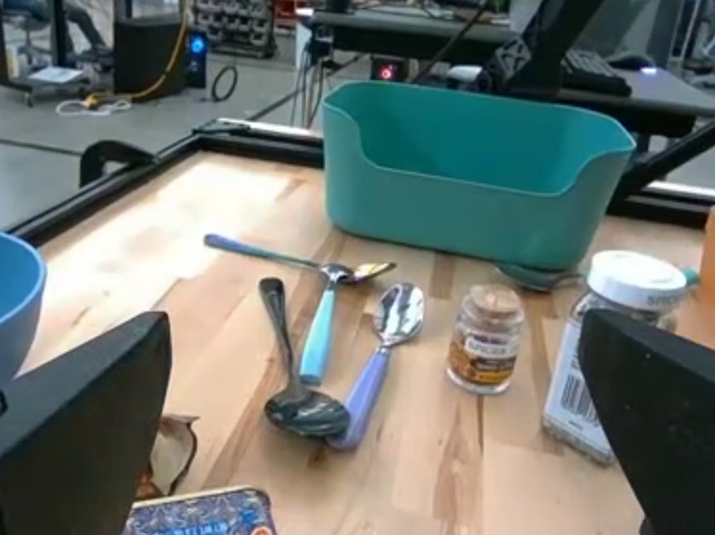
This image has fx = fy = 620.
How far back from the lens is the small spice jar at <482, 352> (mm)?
362 mm
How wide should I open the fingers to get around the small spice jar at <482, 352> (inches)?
1.5 in
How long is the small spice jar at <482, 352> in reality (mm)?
64 mm
